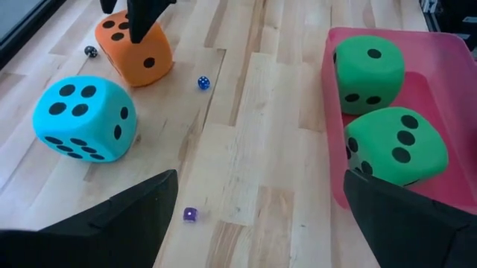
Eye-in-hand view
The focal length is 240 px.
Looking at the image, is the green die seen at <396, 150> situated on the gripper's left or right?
Hmm, right.
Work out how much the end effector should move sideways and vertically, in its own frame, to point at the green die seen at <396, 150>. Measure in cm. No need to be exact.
Aligning the claw with the green die seen at <396, 150> in the gripper frame takes 14 cm right and 4 cm down.
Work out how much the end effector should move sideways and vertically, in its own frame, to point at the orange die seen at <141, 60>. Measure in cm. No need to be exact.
Aligning the claw with the orange die seen at <141, 60> in gripper coordinates takes 15 cm left and 4 cm up.
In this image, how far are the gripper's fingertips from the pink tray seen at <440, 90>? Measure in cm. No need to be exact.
Looks like 39 cm.
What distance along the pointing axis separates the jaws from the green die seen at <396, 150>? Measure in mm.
114 mm.
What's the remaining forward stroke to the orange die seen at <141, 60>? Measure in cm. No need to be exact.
The orange die seen at <141, 60> is 26 cm ahead.
